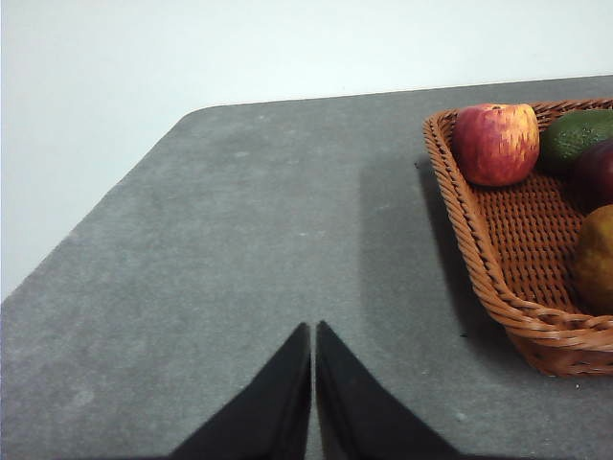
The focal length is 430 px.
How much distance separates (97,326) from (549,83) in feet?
2.214

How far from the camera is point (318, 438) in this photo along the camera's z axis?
8.64 inches

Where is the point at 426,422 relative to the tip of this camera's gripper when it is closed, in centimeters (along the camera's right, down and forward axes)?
(5.6, 6.7, 9.7)

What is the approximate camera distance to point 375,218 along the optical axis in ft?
1.263

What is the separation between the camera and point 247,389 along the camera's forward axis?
86mm

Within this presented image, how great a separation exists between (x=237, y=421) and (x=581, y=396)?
8.58 inches

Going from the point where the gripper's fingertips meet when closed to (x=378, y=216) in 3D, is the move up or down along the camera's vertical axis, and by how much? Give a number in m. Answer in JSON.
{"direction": "up", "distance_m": 0.043}

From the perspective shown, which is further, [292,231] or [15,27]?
[15,27]

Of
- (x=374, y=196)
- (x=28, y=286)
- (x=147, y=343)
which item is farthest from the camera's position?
(x=374, y=196)

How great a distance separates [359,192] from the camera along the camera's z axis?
42.7 cm

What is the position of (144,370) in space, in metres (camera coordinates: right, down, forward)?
(-0.103, 0.085, 0.265)

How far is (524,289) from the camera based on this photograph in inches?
10.99

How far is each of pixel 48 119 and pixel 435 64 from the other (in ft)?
2.146

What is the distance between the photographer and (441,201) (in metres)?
0.395

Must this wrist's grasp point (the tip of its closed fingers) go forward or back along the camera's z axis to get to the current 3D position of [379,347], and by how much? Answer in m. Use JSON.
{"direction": "forward", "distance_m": 0.139}

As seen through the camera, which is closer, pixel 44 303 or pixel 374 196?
pixel 44 303

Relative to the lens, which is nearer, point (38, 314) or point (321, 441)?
point (321, 441)

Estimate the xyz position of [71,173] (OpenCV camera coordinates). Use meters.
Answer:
(-0.445, -0.104, 0.803)

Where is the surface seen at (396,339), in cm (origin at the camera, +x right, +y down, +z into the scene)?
(5.0, 6.7, 26.6)

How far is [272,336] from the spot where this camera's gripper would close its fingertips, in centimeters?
16.2

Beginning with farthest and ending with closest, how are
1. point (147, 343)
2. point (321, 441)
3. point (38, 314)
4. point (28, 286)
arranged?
point (28, 286) > point (38, 314) > point (147, 343) > point (321, 441)

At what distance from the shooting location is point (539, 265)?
11.63 inches

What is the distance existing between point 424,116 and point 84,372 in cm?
50.2

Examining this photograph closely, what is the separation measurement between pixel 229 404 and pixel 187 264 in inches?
11.27

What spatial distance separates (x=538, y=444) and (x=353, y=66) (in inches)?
23.41

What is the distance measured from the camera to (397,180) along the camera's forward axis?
0.439 m

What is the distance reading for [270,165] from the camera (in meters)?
0.503
